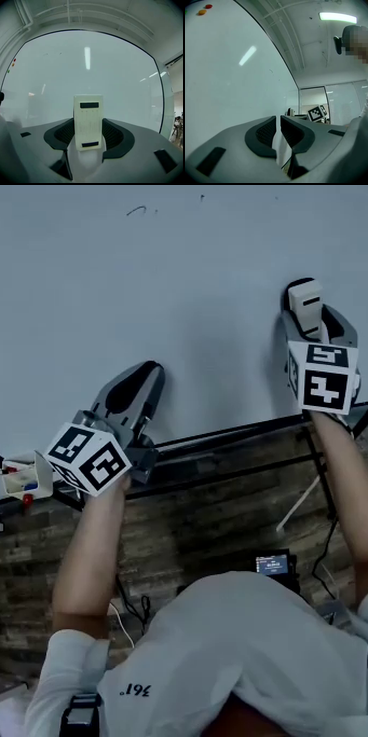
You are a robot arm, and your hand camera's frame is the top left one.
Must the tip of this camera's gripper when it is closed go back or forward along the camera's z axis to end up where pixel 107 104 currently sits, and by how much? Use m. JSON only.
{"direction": "forward", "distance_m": 0.030}

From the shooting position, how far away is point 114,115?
13.1 centimetres

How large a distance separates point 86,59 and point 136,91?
202 mm

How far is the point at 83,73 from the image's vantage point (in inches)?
5.95

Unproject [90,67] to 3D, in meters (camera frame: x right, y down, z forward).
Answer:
(-0.004, -0.074, 0.157)

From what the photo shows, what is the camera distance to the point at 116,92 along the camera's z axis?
0.146 m

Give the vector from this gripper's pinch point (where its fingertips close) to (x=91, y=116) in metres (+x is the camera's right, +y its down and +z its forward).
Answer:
(0.010, -0.012, -0.023)

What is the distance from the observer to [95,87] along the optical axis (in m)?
0.144

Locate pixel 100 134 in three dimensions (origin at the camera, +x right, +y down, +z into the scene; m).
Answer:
(0.016, 0.075, 0.080)

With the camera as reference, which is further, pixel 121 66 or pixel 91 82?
pixel 121 66

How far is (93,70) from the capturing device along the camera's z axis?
0.511 ft

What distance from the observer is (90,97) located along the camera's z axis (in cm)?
9.3

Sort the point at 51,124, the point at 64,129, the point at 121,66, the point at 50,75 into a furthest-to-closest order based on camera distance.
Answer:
the point at 121,66 > the point at 50,75 > the point at 51,124 > the point at 64,129

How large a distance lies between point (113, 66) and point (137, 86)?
0.110 meters

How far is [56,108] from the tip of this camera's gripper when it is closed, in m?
0.084

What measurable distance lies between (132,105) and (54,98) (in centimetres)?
22.8

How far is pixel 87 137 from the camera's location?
0.074 meters

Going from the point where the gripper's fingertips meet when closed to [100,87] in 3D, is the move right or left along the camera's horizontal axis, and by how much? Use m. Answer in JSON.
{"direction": "right", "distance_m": 0.035}

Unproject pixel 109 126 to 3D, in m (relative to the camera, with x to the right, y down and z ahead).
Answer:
(0.026, 0.048, 0.066)

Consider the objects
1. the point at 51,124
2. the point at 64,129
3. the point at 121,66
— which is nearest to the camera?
the point at 64,129

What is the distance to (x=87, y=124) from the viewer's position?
7.9 centimetres

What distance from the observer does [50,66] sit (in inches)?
5.86

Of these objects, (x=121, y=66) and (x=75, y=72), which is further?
(x=121, y=66)

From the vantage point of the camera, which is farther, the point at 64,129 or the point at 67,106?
the point at 67,106

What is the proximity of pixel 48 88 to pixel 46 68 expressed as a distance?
78 mm

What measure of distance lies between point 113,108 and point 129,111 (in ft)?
0.179

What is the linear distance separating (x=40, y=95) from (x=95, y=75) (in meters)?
0.177
